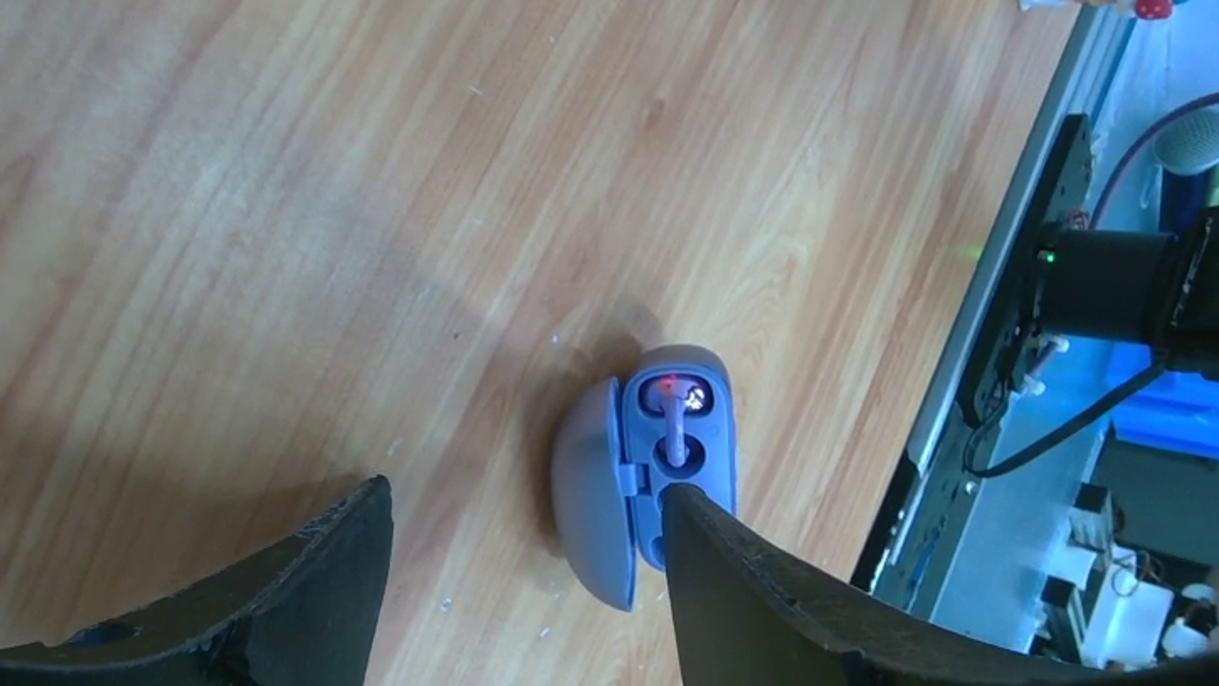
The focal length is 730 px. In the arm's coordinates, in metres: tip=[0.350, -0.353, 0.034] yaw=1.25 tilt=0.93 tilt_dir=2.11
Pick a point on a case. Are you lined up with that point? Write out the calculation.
Case: pixel (646, 480)
Spot straight below the gripper: (456, 467)
Offset right in the picture: about 0.037 m
Offset up in the picture: about -0.004 m
Picture right, in the arm's axes = (cos(yaw), sin(yaw)) = (cos(1.25), sin(1.25)) = (0.315, 0.949)
Picture up, in the arm's axes = (-sin(yaw), cos(yaw)) = (-0.949, 0.315)
Move = offset right * picture right + offset up * picture up = 0.037 * (0.315, 0.949) + (-0.004) * (-0.949, 0.315) = (0.015, 0.034) m
Target = tip + move = (0.350, -0.353) + (0.015, 0.034) = (0.365, -0.319) m
Distance to move = sqrt(0.015^2 + 0.034^2) = 0.037 m
Lined up (within 0.02 m)? 0.037 >= 0.02, so no
